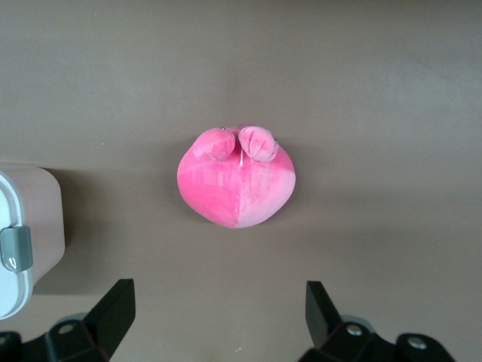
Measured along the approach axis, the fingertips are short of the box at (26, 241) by 253 millimetres.
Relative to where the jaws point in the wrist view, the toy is 36 millimetres up.
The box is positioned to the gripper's left.
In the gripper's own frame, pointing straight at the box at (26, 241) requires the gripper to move down.
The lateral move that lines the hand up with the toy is 6 millimetres right.
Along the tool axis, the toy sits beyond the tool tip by 247 millimetres.
